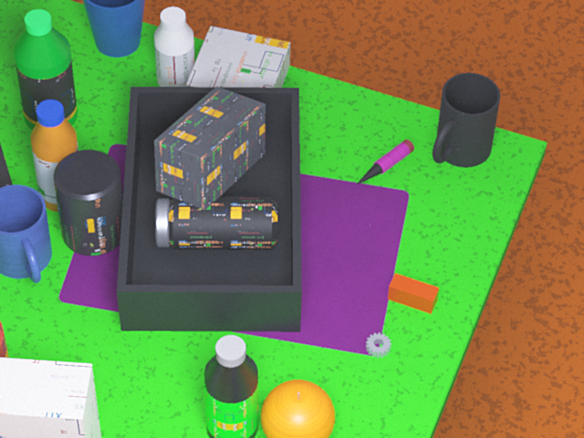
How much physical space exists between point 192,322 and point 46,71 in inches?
13.85

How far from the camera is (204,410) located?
189.4 centimetres

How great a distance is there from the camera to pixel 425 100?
313.1cm

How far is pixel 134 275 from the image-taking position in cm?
200.0

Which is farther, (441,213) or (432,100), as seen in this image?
(432,100)

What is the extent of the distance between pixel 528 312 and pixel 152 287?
3.582ft

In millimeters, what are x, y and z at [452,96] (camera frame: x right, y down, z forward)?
(191, -147, 2099)

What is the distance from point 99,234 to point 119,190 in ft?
0.19

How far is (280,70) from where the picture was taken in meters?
2.15

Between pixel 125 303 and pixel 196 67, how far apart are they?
1.208 feet

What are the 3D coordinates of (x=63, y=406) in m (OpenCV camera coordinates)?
(-0.221, 0.181, 1.698)

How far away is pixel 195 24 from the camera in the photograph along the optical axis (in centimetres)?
323.9

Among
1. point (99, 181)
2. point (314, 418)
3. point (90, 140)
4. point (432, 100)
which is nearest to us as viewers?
point (314, 418)

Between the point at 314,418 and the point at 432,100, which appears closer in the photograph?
the point at 314,418

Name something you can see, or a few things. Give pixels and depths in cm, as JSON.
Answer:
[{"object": "marker", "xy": [389, 160], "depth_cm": 209.5}, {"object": "block", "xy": [412, 293], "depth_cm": 196.3}]

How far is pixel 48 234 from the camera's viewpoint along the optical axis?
78.27 inches

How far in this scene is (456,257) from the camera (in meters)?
2.03

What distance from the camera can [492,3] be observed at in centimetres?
328.7
